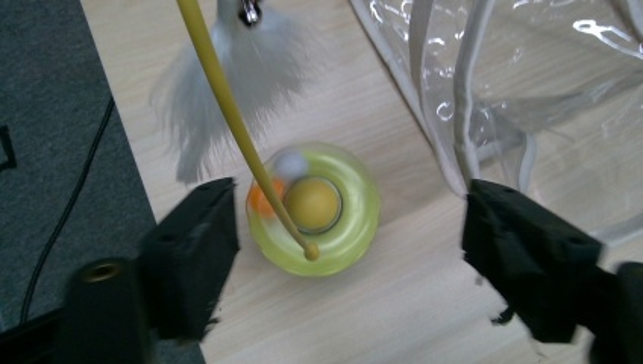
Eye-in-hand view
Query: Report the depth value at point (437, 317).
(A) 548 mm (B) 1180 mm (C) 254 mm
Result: (C)
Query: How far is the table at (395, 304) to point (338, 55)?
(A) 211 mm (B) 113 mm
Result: (A)
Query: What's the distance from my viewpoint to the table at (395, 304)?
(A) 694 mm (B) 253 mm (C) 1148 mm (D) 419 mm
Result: (B)
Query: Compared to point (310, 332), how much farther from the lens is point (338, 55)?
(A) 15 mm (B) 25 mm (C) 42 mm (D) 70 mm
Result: (C)
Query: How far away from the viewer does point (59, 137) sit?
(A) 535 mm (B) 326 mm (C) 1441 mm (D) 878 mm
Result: (D)
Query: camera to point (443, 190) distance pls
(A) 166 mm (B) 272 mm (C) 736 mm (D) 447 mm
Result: (B)
